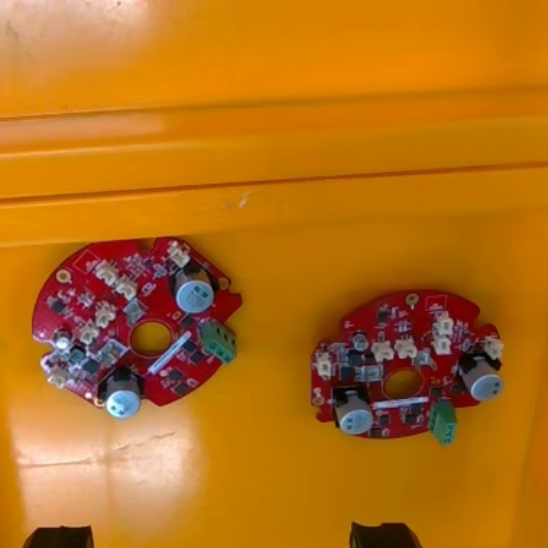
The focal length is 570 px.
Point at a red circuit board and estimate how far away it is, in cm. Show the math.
Location: (74, 297)
Edge pixels: (33, 321), (223, 321)
Size in the image = 223 - 33 = 190 px
Physical size ≈ 8.6 cm
Distance from the camera = focal length * physical size / size in the image = 570 * 8.6 / 190 = 25.8 cm
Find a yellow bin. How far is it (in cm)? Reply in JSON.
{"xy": [323, 73], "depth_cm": 23.5}
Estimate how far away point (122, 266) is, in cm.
24.6
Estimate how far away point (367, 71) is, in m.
0.236
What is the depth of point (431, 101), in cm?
22.8
